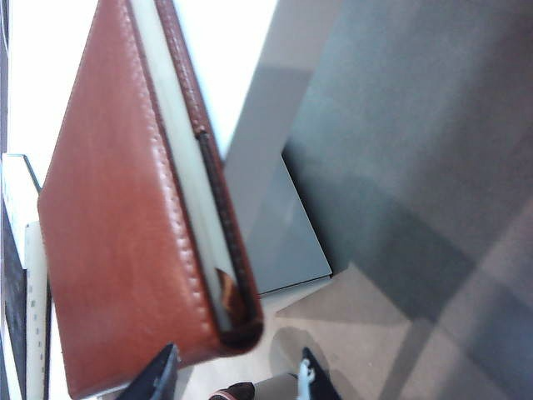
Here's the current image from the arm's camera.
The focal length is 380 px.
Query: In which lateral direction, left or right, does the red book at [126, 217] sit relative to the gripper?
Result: left
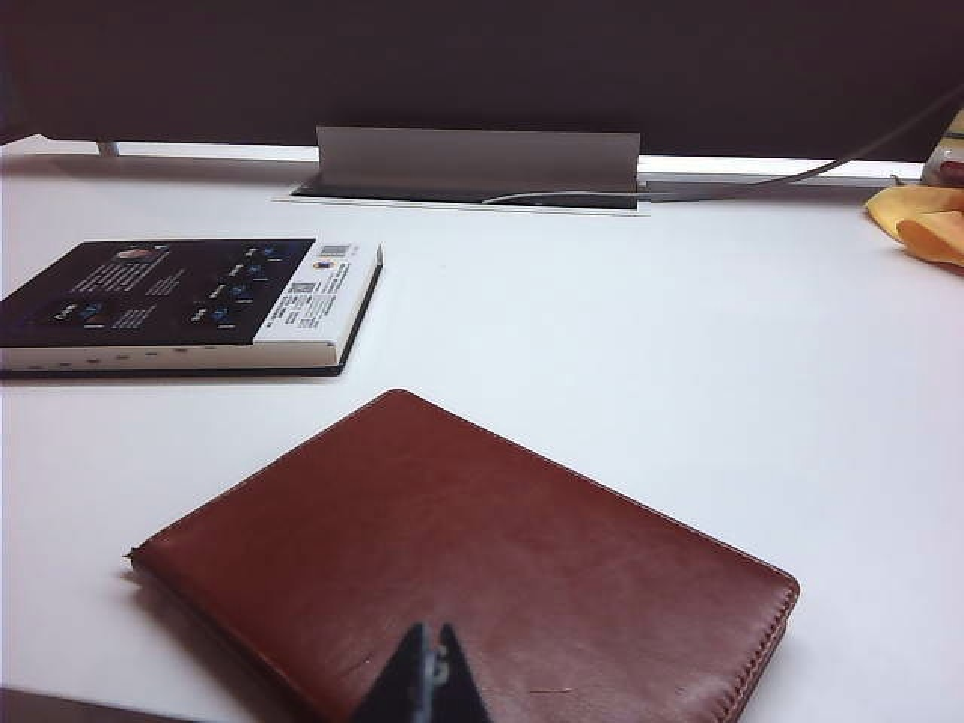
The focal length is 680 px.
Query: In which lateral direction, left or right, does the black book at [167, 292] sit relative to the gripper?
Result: left
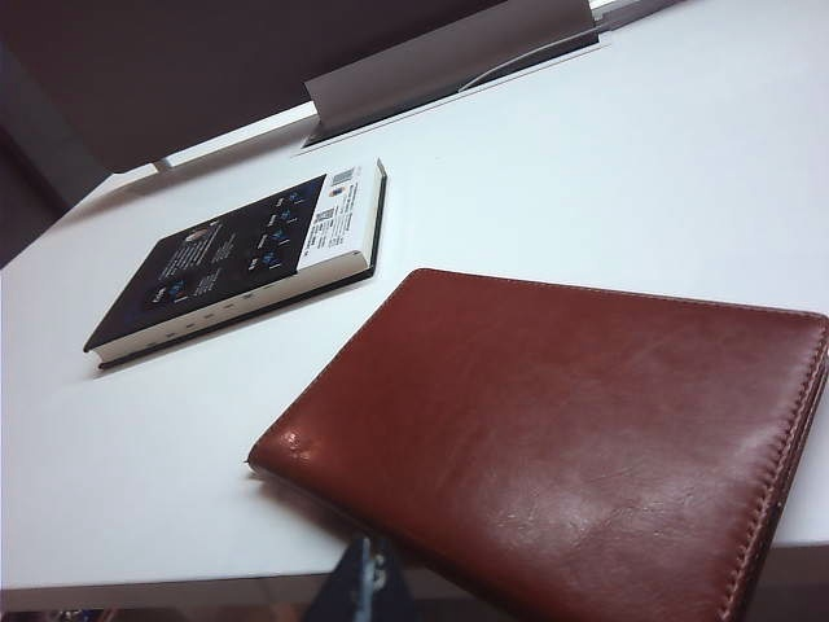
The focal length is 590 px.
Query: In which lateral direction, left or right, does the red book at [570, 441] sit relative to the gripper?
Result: right
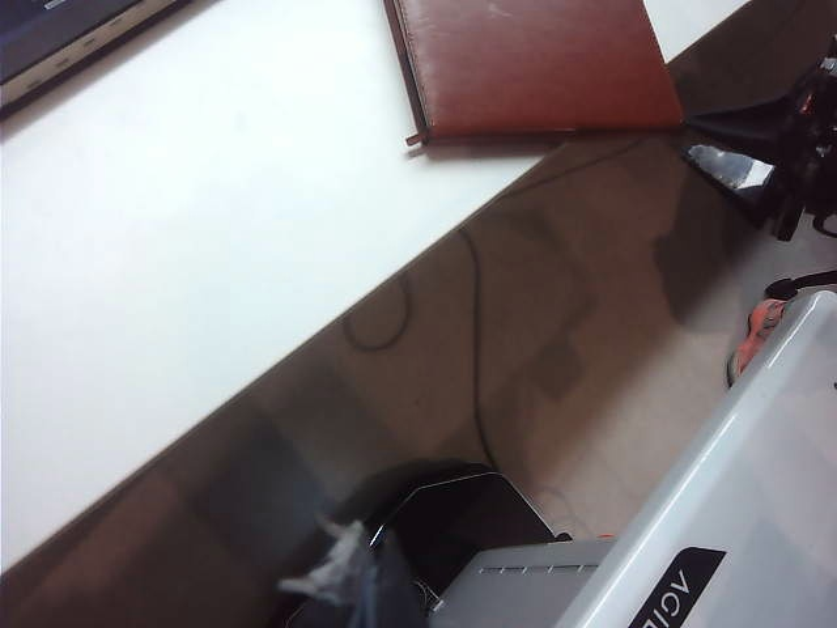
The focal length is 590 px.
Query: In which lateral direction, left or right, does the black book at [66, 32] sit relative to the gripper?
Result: left
